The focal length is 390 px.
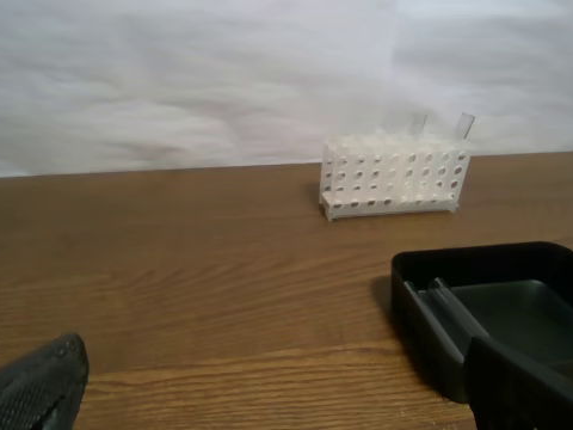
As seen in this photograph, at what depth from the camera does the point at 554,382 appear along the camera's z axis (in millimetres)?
74

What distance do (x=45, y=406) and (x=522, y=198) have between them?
24.47 inches

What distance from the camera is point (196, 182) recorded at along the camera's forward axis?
0.567 meters

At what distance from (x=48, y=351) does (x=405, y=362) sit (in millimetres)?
281

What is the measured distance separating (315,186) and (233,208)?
0.132m

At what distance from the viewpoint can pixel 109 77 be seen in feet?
1.699

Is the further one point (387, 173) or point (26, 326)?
point (387, 173)

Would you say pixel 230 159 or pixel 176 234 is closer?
pixel 176 234

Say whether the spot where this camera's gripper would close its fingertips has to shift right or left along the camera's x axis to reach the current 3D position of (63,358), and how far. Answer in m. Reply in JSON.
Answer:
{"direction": "left", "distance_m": 0.047}

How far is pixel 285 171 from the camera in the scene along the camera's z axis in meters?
0.613

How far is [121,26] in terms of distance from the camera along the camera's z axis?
0.491 m

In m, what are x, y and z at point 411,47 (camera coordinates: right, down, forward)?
(0.187, -0.252, 0.585)

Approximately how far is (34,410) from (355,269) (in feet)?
1.158

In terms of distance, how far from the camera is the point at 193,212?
49.4cm

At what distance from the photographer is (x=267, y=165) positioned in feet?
2.068

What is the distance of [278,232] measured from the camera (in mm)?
460

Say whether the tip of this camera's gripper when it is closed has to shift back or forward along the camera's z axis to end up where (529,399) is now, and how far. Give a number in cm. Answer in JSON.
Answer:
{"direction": "back", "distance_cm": 2.3}

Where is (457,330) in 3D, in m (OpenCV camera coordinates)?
(0.146, 0.098, 0.332)

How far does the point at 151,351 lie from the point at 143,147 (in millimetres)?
364

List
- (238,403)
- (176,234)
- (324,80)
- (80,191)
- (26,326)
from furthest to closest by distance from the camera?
1. (324,80)
2. (80,191)
3. (176,234)
4. (26,326)
5. (238,403)

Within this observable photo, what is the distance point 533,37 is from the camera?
614 millimetres

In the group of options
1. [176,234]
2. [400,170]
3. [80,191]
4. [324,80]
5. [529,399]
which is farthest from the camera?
[324,80]

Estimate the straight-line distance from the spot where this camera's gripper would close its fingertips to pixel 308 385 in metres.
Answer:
0.208

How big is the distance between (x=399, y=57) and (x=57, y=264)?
53.8 cm

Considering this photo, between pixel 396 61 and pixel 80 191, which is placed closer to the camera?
pixel 80 191

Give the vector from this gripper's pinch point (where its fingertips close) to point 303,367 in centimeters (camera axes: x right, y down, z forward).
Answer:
(1.6, 8.1, 20.0)

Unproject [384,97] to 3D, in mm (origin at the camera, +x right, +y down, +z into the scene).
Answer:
(156, -186, 617)
